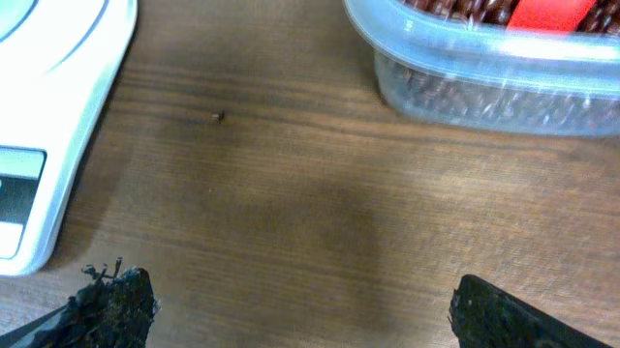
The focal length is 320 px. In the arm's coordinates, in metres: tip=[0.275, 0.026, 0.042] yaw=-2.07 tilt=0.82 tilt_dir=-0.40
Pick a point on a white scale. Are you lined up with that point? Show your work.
White scale: at (65, 37)
Where the gripper would land if lowered straight down: (319, 292)
Gap right in the image ~ -0.137 m
Gap up in the image ~ 0.129 m
Image right, in the arm's axes = (cos(yaw), sin(yaw)) = (cos(-2.07), sin(-2.07)) = (-0.479, -0.878)
Image up, in the arm's axes = (-sin(yaw), cos(yaw)) = (0.878, -0.479)
Move = gap right * image right + gap up * image up = -0.137 * (-0.479, -0.878) + 0.129 * (0.878, -0.479) = (0.179, 0.058) m
Goal = tip + move = (0.275, 0.026) + (0.179, 0.058) = (0.454, 0.084) m
Distance to move = sqrt(0.179**2 + 0.058**2) = 0.188 m
Lined up (within 0.02 m)? 0.188 >= 0.02, so no
